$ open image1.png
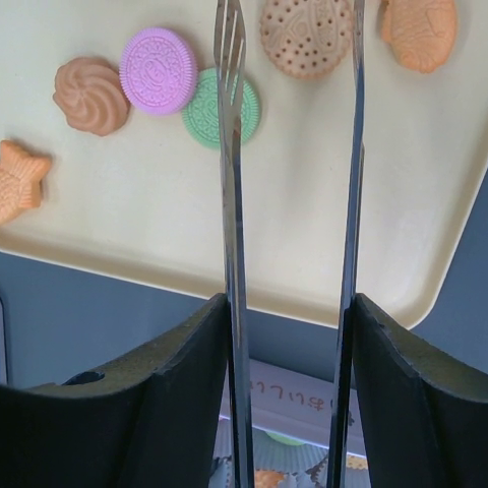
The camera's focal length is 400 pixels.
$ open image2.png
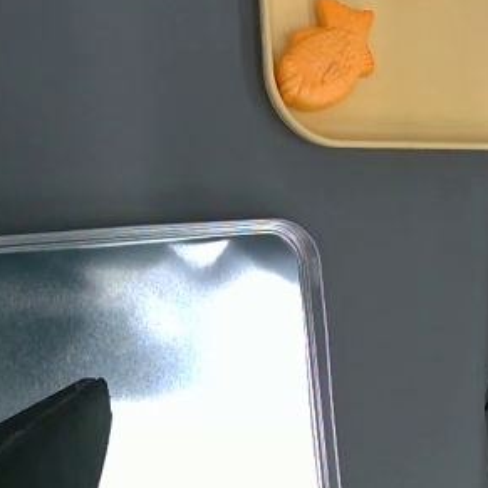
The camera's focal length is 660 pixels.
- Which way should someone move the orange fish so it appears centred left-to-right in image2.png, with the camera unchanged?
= left
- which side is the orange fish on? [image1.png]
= left
